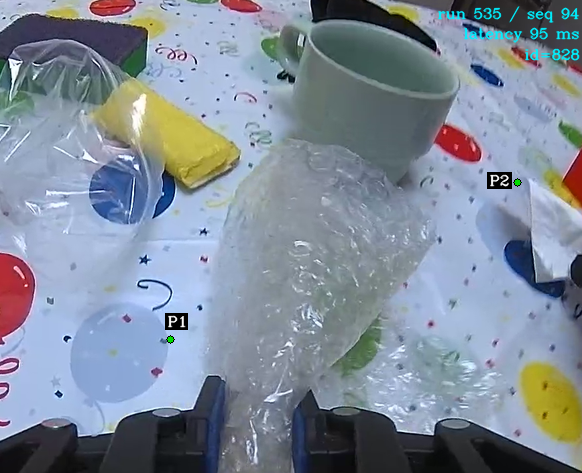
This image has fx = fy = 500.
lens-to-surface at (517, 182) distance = 0.344 metres.
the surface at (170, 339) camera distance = 0.195 metres.
